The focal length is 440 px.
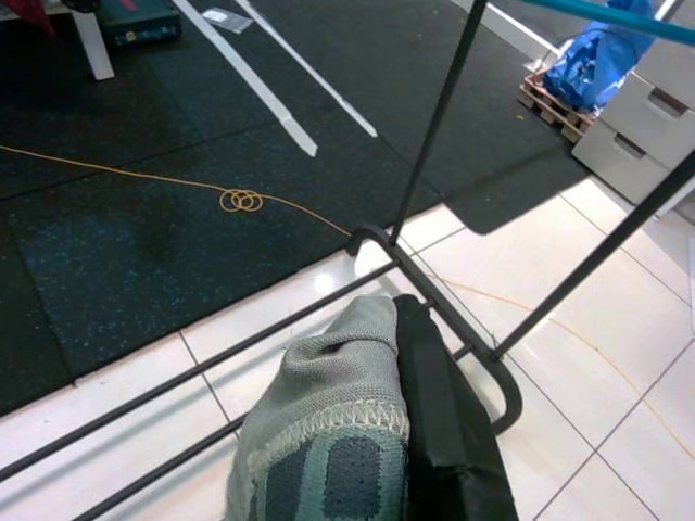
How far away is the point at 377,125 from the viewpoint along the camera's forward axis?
1.256m

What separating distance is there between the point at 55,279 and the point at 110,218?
0.165 meters

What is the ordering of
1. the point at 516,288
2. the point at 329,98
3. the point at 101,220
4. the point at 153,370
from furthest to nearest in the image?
the point at 329,98
the point at 516,288
the point at 101,220
the point at 153,370

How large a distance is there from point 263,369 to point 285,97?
796mm

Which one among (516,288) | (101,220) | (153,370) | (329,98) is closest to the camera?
(153,370)

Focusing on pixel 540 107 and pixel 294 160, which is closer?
pixel 294 160

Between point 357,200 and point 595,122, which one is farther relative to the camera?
point 595,122

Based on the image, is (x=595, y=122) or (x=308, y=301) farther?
(x=595, y=122)

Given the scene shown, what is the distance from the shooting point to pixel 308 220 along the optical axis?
100.8 centimetres

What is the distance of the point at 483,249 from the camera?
1.087 metres

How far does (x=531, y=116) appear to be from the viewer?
145.9 centimetres

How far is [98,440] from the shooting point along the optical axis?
0.680 meters

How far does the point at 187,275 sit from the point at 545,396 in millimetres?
767

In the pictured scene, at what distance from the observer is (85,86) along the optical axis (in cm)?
111.3

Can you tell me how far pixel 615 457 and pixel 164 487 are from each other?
2.677 ft

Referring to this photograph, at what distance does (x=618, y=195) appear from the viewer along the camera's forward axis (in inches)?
52.13

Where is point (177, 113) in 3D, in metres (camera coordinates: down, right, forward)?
(-0.371, -0.458, 1.122)

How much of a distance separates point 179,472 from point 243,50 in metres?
1.170

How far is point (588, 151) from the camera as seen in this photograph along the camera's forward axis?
1.361 metres

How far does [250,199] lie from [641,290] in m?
1.008

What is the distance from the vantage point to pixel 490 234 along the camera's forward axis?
1117mm

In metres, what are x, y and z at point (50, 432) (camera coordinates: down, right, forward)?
(0.272, -0.472, 0.670)

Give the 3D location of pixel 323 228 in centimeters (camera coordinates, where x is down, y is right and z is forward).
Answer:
(-6.6, -7.3, 100.4)
